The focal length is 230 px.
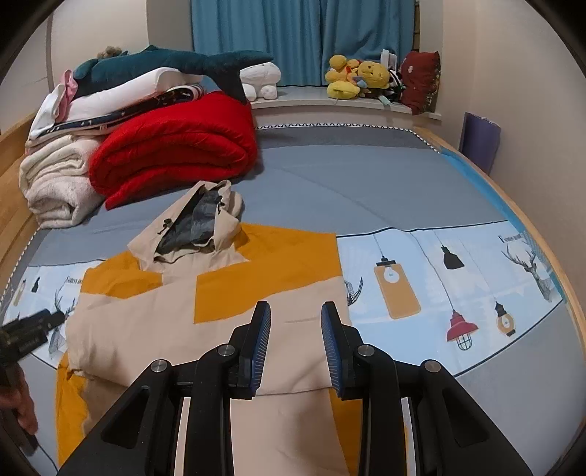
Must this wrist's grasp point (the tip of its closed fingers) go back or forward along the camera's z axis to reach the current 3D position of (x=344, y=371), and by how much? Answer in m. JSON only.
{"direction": "back", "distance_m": 0.059}

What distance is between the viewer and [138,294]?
34.2cm

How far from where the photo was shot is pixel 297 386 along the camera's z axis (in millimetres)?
252

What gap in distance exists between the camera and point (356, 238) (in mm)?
447

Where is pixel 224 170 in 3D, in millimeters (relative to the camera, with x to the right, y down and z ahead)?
(-193, -217, 588)

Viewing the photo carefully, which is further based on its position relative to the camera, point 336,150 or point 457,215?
point 336,150

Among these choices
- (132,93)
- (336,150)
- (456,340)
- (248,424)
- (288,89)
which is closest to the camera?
(248,424)

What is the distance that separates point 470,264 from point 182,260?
599 mm

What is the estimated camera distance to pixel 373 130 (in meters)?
0.926

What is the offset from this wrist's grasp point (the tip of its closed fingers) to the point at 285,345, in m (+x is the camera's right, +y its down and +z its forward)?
(-0.012, 0.099, 0.165)

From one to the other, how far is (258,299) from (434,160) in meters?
0.837

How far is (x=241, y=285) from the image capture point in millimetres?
346

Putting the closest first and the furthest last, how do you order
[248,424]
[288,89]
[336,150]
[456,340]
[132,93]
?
[248,424] < [456,340] < [132,93] < [336,150] < [288,89]

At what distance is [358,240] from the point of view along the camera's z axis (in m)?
0.444

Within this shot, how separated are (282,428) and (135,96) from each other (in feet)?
2.789

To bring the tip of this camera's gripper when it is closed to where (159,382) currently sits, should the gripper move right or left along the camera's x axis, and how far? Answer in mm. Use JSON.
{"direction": "left", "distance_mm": 47}

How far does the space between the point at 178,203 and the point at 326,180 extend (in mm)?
399

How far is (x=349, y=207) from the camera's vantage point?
0.519 meters

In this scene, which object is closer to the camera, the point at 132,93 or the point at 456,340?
the point at 456,340

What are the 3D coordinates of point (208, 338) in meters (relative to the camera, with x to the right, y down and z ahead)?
(-0.124, 0.133, 0.297)

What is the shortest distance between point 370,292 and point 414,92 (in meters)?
1.093

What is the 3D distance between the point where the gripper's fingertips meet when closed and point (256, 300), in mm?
216

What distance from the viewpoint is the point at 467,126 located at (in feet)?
2.339

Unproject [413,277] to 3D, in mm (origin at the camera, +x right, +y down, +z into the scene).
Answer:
(220, 55, 371)

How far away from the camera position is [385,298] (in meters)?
0.349

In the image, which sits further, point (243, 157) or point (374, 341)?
point (243, 157)

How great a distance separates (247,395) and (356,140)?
95.8cm
